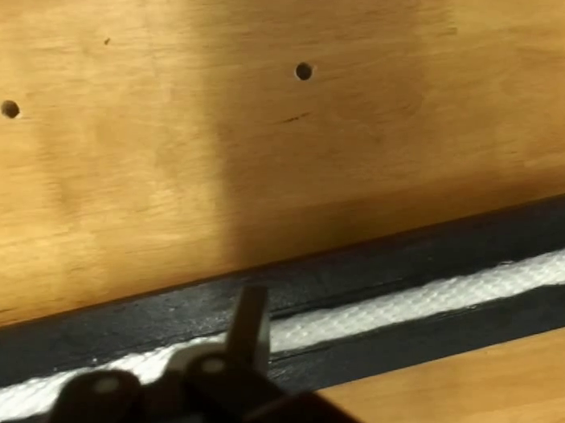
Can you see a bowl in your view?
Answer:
No, there is no bowl in view.
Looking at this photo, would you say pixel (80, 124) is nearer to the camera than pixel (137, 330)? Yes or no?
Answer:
No.
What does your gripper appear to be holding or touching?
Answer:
Your gripper is over the white braided cord in the black channel, but it isn't clear whether it is touching it.
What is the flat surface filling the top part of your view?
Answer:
It is a light brown wooden surface with visible grain and a couple of small round holes.
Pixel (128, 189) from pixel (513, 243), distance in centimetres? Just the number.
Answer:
21
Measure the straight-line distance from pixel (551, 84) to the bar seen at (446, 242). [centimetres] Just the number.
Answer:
13
